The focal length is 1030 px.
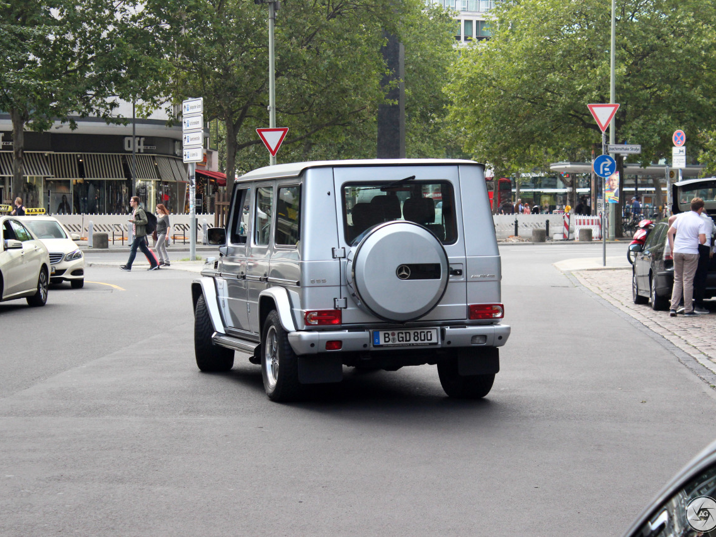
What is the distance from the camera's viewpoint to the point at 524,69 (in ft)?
146

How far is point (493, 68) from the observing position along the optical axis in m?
45.7

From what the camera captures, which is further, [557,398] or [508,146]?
[508,146]

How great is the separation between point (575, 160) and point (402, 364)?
60197 mm

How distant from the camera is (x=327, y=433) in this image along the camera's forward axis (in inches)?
273

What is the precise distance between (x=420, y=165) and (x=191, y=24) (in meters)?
31.8

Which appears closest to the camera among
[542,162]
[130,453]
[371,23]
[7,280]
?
[130,453]

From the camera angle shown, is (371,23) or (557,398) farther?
(371,23)

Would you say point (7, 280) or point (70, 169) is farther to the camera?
point (70, 169)

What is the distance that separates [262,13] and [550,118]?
13566mm

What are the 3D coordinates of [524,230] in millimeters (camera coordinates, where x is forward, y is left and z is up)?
(48656, -7870, 1781)

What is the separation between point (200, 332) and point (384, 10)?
109ft

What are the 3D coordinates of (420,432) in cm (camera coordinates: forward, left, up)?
(696, -42, -110)

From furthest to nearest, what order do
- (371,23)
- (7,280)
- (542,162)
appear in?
(542,162)
(371,23)
(7,280)

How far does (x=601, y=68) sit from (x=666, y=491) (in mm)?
41890

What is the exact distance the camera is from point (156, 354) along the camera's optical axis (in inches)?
439

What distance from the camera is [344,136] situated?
4689 centimetres

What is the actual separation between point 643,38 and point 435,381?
36.3 meters

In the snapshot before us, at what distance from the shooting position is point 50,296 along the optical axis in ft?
63.7

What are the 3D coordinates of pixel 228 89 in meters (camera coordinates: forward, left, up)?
(39.56, 4.92, 6.82)

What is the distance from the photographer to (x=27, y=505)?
197 inches

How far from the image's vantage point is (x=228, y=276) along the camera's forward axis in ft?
31.8

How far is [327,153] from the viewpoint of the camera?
2526 inches
